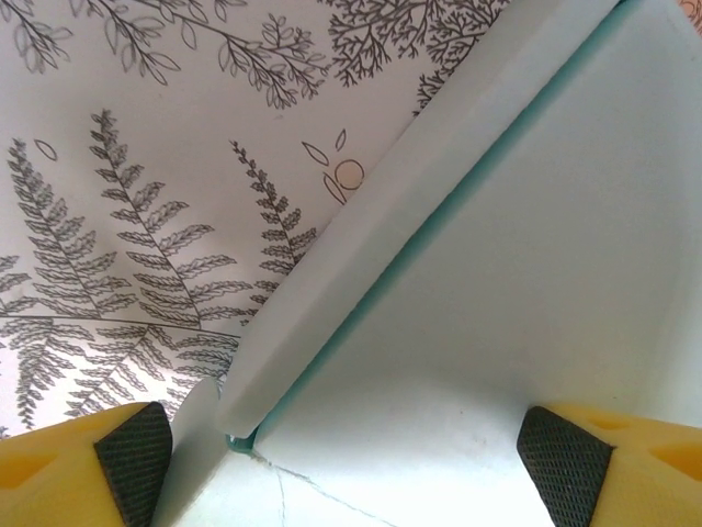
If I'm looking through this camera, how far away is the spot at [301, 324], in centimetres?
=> 8.3cm.
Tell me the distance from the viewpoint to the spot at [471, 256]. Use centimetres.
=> 8.3cm.
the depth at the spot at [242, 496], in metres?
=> 0.088m.
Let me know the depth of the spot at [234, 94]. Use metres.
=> 0.096m.
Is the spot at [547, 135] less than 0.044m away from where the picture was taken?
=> No.
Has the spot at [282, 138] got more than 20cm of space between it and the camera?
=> No.
